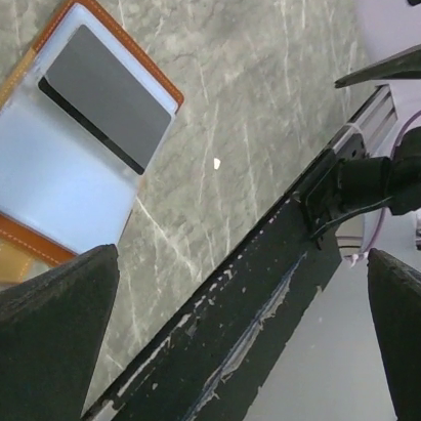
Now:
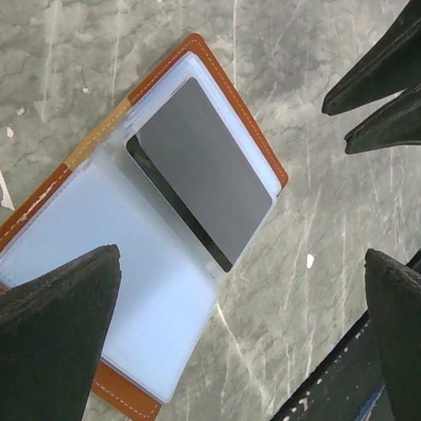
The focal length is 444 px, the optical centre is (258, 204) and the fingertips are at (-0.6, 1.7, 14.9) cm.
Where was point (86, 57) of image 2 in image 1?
out of view
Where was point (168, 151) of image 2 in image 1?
[73, 86]
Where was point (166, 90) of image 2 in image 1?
[62, 38]
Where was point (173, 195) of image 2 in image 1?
[85, 121]
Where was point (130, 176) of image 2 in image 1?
[46, 109]
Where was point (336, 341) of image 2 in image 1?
[251, 225]
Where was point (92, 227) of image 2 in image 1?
[25, 152]
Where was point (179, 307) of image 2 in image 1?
[104, 204]
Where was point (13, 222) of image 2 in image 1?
out of view
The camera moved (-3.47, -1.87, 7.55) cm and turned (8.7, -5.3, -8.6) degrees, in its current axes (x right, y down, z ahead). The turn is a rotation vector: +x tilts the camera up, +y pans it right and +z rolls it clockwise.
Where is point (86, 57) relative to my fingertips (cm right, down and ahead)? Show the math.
Same point in image 1: out of view, so can't triangulate
Depth by eye ≈ 18.3 cm
Right of the camera = (x − centre x) × depth / focal length = (86 − 258) × 18.3 / 444 = -7.1 cm
Down from the camera = (y − centre y) × depth / focal length = (57 − 204) × 18.3 / 444 = -6.1 cm
From the fingertips = (right, down, depth) − fingertips = (-7.1, -6.1, 18.3) − (-0.6, 1.7, 14.9) = (-6.5, -7.8, 3.4) cm
Would the fingertips close on that exact spot? no
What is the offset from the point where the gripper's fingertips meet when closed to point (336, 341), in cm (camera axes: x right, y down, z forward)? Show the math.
Same point in image 1: (251, 225)
Lens distortion: small
Without the rotation = (251, 225) rotated by (-8.7, 5.3, 8.6) degrees = (284, 295)
Parallax in x = 284 − 336 = -52 px
Pixels from centre = 284 − 258 = 26 px
Depth = (focal length × move right − pixels from centre × move ahead) / parallax = (444 × (-3.47) − 26 × 7.55) / (-52) = (-1540.68 − 196.3) / (-52) = -1736.98 / (-52) = 33.4 cm
Right of the camera = (x − centre x) × depth / focal length = (336 − 258) × 33.4 / 444 = 5.9 cm
Down from the camera = (y − centre y) × depth / focal length = (341 − 204) × 33.4 / 444 = 10.3 cm
From the fingertips = (right, down, depth) − fingertips = (5.9, 10.3, 33.4) − (-0.6, 1.7, 14.9) = (6.5, 8.6, 18.5) cm
Would the fingertips close on that exact spot? no
